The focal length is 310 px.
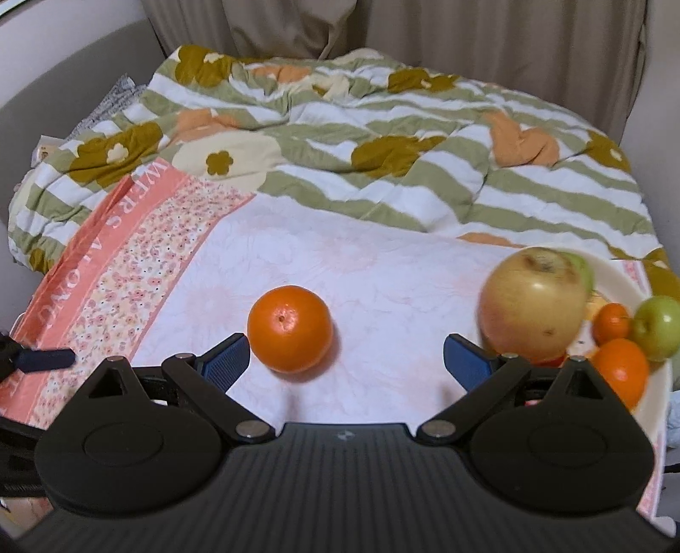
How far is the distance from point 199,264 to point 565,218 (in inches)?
25.47

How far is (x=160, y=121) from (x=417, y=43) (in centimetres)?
98.8

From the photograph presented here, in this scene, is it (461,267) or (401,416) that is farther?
(461,267)

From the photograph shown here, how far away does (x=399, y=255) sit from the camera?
275mm

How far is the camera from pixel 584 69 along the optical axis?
2.600 ft

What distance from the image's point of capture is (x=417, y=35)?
3.266 feet

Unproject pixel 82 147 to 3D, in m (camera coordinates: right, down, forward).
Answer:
(-0.799, -0.349, 0.671)

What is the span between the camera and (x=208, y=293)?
26.2cm

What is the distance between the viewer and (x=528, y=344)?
149 mm

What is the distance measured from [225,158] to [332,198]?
0.278 metres

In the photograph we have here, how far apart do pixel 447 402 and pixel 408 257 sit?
0.127 meters

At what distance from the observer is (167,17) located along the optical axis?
99.1 centimetres

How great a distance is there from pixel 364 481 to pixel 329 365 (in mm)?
179

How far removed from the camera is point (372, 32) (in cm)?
101.0

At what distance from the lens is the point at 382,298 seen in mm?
248

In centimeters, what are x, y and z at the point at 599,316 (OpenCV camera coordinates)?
(20.9, 4.5, 19.5)

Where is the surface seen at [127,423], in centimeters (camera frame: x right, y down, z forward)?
(-4.6, 3.4, 4.9)

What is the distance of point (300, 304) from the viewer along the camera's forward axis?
0.649ft

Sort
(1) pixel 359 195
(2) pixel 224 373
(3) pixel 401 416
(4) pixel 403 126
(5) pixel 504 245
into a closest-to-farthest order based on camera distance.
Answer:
(2) pixel 224 373, (3) pixel 401 416, (5) pixel 504 245, (1) pixel 359 195, (4) pixel 403 126

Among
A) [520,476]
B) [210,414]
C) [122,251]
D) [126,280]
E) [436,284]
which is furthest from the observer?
[122,251]

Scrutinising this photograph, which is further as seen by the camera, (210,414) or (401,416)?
(401,416)

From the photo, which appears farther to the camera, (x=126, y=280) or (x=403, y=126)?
(x=403, y=126)

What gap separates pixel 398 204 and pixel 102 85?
135.5 cm
